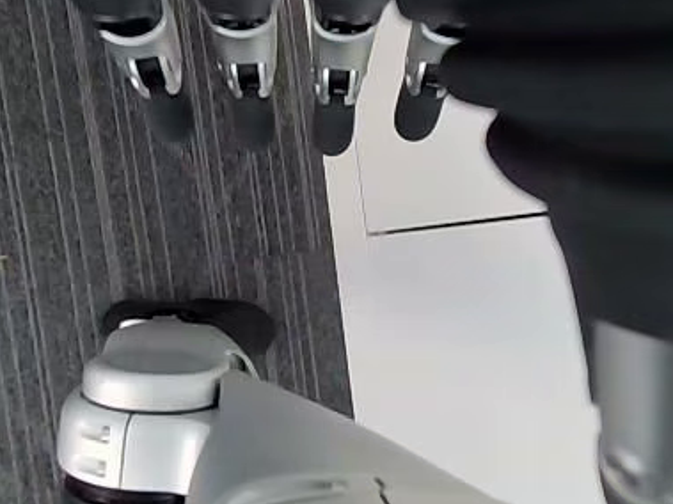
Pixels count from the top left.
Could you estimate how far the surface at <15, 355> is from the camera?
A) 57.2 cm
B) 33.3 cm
A)
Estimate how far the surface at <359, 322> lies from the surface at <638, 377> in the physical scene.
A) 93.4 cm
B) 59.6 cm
B)
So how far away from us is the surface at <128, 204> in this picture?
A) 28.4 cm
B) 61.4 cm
B)
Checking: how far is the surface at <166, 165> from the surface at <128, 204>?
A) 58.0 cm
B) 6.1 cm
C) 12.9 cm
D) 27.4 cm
B)
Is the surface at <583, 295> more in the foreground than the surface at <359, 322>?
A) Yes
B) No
A)
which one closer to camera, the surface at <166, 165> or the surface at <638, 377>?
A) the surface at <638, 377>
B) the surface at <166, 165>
A)
